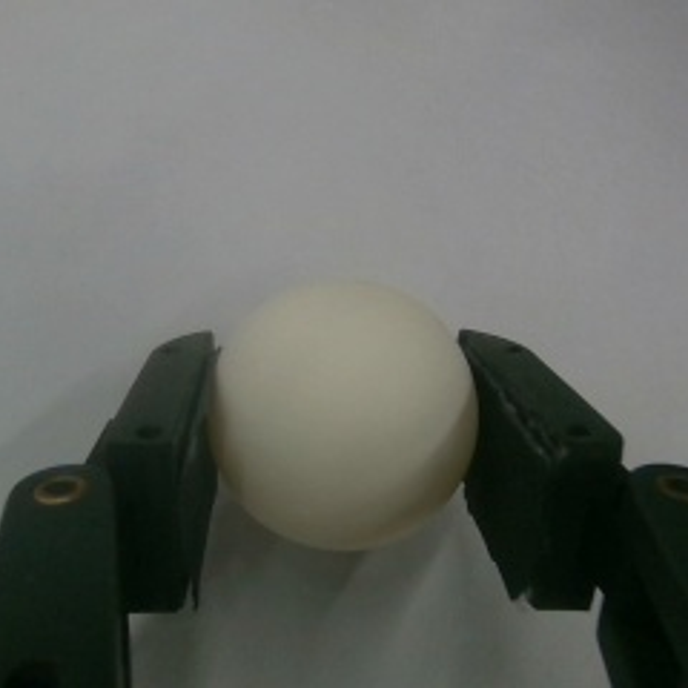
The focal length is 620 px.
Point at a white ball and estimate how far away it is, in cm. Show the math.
Location: (345, 399)
Opposite edges: (210, 415), (477, 415)
Span in the image = 477 - 210 = 267 px
Physical span ≈ 3.1 cm
Depth = focal length * physical span / span in the image = 620 * 3.1 / 267 = 7.2 cm
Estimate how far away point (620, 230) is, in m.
0.156
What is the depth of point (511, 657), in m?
0.101
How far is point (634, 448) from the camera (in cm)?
12.3
